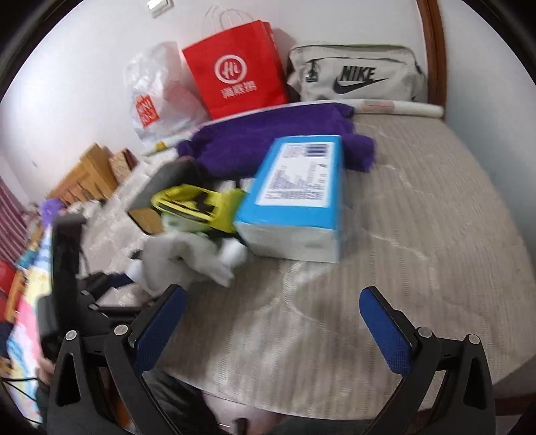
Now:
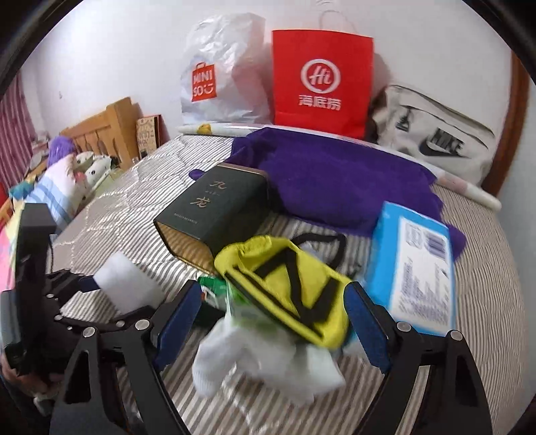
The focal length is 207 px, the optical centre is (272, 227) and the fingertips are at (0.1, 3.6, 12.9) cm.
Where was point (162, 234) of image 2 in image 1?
[136, 222]
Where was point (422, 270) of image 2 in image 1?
[295, 169]
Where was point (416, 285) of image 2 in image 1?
[286, 180]
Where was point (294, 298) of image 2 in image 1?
[198, 205]
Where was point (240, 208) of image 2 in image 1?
[177, 183]
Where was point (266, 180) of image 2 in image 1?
[190, 161]
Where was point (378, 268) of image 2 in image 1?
[255, 180]
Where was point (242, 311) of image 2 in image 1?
[171, 221]
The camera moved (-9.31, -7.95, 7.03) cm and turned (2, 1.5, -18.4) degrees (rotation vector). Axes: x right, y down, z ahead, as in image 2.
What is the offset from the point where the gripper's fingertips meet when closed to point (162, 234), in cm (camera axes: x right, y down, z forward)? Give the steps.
Same point in image 1: (136, 222)
Lens distortion: too large to triangulate
Estimated depth ≈ 19.9 cm
Right of the camera ≈ -11.8 cm
Down from the camera ≈ 0.7 cm
Offset = (right, down, depth) - fingertips = (-11.8, 0.7, 19.9) - (0.1, 3.6, 12.9) = (-11.9, -2.9, 7.0) cm
Between the fingers? no
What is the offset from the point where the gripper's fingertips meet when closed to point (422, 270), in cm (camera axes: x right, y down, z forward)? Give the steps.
Same point in image 1: (295, 169)
Lens distortion: too large to triangulate
Estimated depth ≈ 13.9 cm
Right of the camera ≈ 12.7 cm
Down from the camera ≈ 3.6 cm
Offset = (right, down, depth) - fingertips = (12.7, 3.6, 13.9) - (0.1, 3.6, 12.9) = (12.6, 0.0, 1.0) cm
Between the fingers? no
